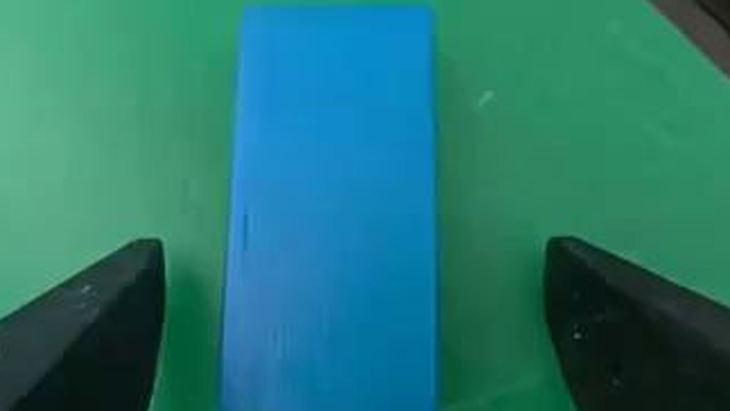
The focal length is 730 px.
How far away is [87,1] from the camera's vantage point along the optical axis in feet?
0.386

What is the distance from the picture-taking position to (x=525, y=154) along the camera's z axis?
0.114 m

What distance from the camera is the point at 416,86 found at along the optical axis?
101mm

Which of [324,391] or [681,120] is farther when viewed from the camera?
[681,120]

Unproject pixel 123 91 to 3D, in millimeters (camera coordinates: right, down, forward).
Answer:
(-39, -18, 115)

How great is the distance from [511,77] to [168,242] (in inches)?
2.32

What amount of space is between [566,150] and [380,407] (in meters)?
0.049

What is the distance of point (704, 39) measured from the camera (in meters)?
0.119

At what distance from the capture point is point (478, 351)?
108 mm

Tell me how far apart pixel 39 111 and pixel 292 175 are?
47 millimetres

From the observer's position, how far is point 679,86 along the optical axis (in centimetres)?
11.7

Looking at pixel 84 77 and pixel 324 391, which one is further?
pixel 84 77

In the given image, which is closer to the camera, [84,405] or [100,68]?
[84,405]

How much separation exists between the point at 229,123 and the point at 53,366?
0.180 ft

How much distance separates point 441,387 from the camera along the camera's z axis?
0.106 m

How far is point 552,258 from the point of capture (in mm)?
109

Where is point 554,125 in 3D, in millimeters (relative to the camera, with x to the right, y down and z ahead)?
(29, -12, 115)

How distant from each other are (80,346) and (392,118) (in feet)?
0.163

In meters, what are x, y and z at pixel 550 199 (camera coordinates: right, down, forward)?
(0.027, -0.001, 0.112)

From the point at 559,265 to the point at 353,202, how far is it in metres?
0.030

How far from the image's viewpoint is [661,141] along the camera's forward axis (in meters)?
0.115
